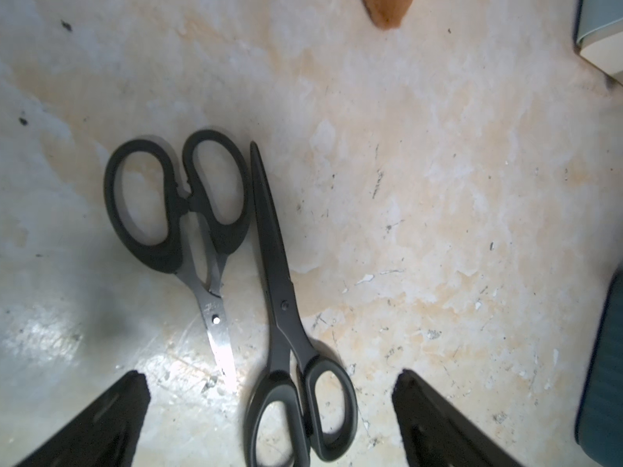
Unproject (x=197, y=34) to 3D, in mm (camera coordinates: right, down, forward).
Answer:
(-49, -79, 105)

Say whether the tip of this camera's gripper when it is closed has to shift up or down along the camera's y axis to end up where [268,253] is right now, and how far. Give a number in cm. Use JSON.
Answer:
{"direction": "up", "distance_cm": 4.1}

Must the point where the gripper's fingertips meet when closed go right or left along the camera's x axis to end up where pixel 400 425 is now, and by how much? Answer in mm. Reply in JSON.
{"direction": "right", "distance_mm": 44}

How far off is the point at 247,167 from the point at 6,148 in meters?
0.085

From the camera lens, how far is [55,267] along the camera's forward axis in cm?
8.7

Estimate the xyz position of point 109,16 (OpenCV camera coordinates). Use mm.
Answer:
(-76, -77, 89)

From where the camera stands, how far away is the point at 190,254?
4.31 inches

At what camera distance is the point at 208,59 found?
0.356ft

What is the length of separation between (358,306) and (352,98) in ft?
0.371

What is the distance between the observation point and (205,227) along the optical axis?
11.3 centimetres

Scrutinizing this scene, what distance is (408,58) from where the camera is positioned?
0.167 m

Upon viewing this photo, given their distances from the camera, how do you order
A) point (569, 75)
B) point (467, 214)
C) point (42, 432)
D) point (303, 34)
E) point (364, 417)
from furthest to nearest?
point (569, 75) → point (467, 214) → point (364, 417) → point (303, 34) → point (42, 432)

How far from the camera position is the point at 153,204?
0.102m

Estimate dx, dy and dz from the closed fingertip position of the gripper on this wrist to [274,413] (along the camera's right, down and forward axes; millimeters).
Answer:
(-8, 42, 47)

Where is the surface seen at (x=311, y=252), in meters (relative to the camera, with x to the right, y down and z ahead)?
(-0.001, 0.010, 0.144)

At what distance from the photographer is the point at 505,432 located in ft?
0.888

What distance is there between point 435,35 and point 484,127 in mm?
74

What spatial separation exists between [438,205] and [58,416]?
0.228 meters

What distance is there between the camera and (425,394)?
89mm

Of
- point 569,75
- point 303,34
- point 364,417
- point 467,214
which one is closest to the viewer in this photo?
point 303,34

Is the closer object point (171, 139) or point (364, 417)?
point (171, 139)

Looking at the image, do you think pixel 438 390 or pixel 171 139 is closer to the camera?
pixel 171 139

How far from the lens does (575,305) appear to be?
318 mm

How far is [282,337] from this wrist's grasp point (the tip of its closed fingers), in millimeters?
39

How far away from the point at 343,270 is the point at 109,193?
12.1 centimetres

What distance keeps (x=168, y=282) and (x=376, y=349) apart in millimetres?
133

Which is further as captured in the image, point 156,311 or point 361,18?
point 361,18
